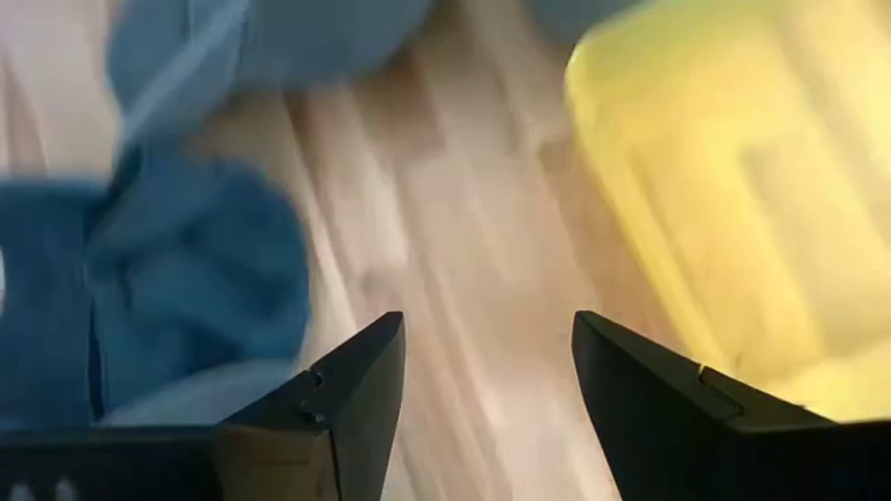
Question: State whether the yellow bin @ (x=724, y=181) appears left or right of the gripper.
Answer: Right

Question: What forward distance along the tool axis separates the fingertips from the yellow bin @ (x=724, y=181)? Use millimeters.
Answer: ~137 millimeters

